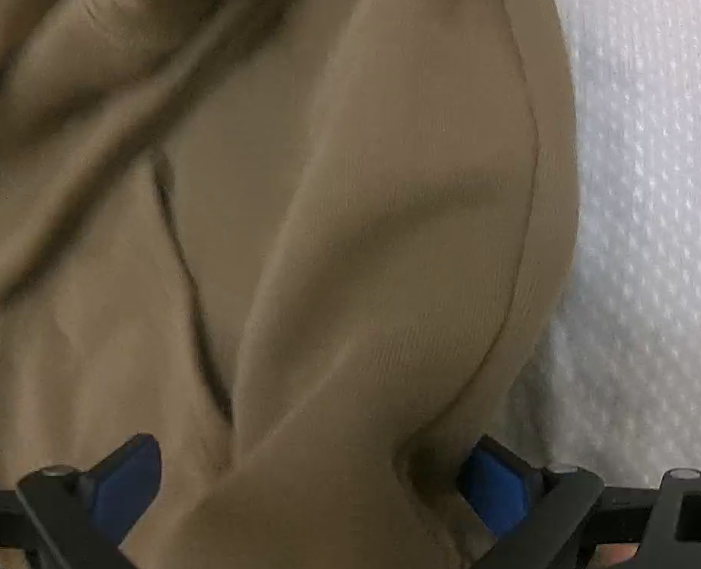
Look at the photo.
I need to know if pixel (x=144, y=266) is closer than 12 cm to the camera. No
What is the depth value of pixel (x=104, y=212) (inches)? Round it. It's roughly 9 in from the lens.
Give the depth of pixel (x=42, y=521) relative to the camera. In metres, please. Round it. Around 0.07 m.
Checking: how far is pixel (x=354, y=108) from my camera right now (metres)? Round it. It's roughly 0.14 m from the lens.
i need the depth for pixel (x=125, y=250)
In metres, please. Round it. 0.22 m or so.
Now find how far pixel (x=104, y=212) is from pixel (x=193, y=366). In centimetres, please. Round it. About 9 cm apart.
